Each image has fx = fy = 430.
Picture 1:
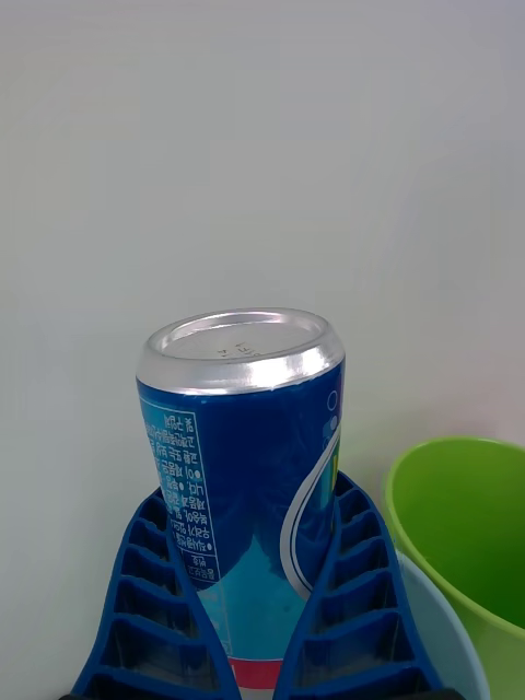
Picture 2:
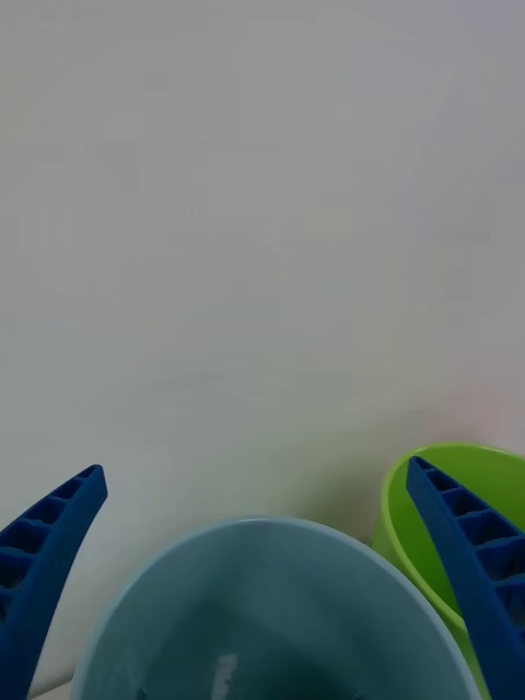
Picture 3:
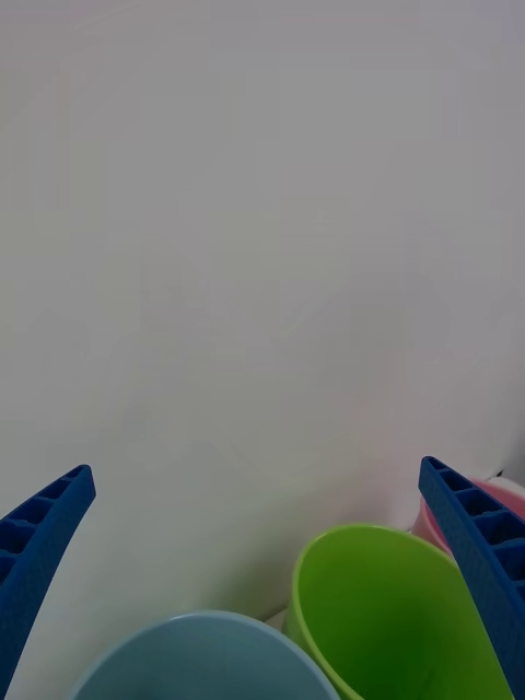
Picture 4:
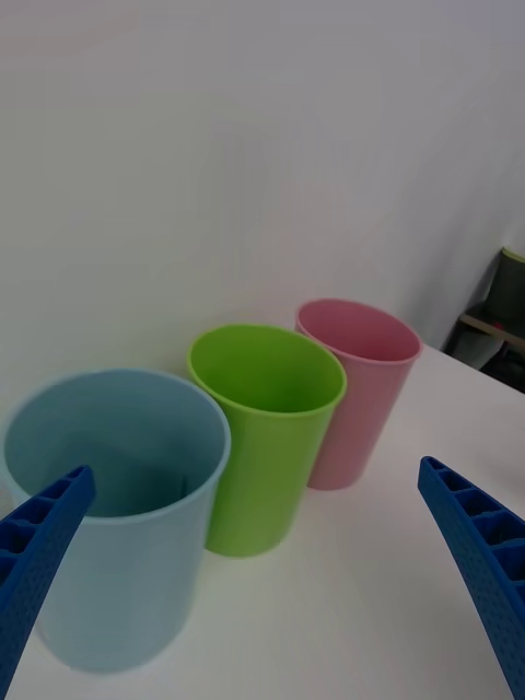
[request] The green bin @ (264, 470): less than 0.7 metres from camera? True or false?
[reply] true
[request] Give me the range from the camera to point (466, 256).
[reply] 1.188 metres
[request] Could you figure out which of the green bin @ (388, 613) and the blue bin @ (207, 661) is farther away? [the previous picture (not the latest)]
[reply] the green bin
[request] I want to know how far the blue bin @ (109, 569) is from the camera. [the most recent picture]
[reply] 0.287 metres
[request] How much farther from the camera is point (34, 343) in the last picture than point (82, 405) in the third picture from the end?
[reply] 0.155 metres
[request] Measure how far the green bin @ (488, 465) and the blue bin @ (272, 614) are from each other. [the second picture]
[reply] 0.200 metres
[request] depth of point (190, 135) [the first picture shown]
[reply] 0.253 metres
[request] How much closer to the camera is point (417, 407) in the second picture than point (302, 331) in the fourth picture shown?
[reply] 0.079 metres
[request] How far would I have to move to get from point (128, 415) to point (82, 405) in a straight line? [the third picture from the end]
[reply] 0.030 metres
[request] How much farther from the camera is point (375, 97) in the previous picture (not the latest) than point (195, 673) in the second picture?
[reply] 0.056 metres
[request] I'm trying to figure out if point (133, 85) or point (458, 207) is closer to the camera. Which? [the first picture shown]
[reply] point (133, 85)
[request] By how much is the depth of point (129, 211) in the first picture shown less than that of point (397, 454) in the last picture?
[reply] 0.404 metres
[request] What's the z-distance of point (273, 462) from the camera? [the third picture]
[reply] 0.422 metres
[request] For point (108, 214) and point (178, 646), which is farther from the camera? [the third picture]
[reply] point (178, 646)
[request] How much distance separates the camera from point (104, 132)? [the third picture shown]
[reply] 0.239 metres
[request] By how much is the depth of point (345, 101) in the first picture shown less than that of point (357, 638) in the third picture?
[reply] 0.151 metres
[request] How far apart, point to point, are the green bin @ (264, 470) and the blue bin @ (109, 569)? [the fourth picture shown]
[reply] 0.161 metres
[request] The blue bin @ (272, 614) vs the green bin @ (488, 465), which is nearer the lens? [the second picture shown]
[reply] the blue bin
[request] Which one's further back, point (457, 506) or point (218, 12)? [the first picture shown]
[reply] point (457, 506)
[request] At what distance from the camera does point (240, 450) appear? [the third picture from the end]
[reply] 0.341 metres
